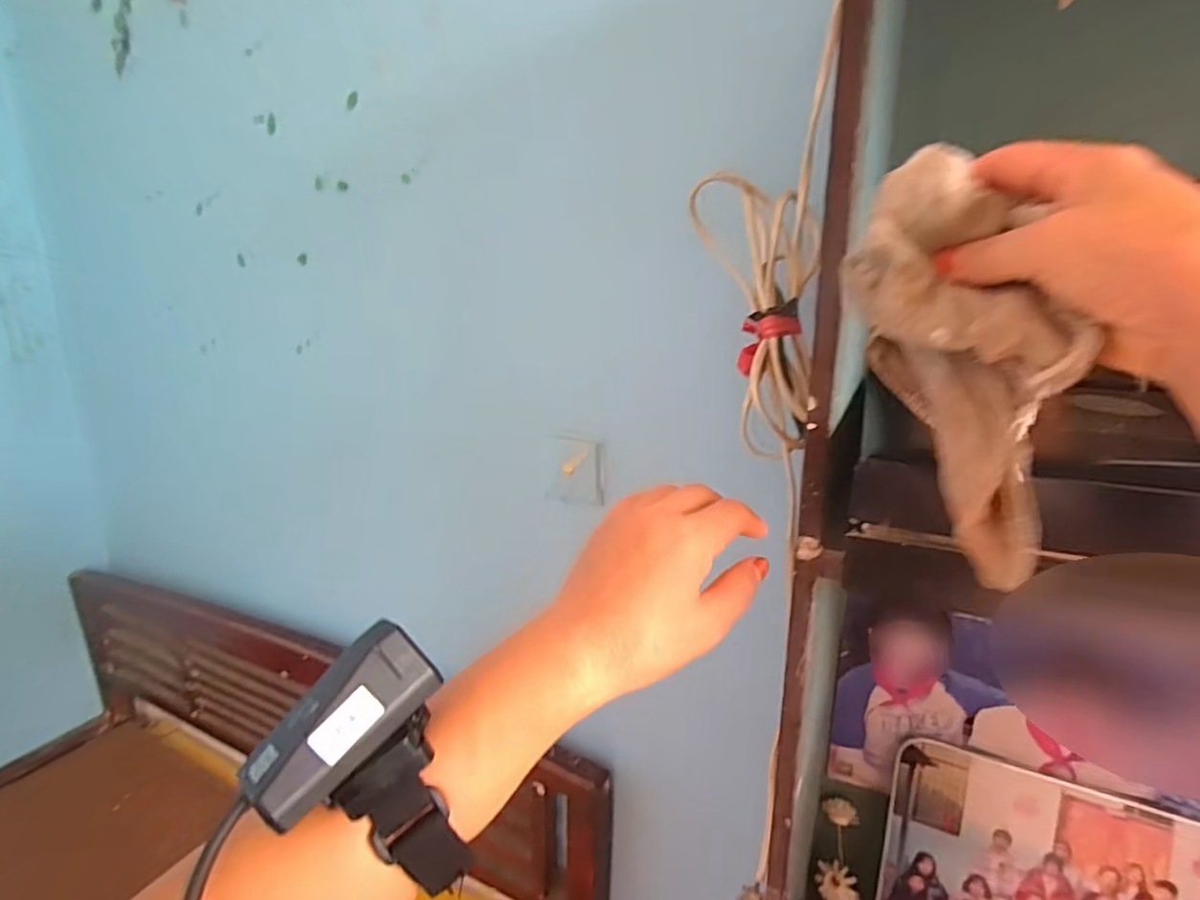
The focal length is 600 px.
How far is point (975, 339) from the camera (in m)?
0.24
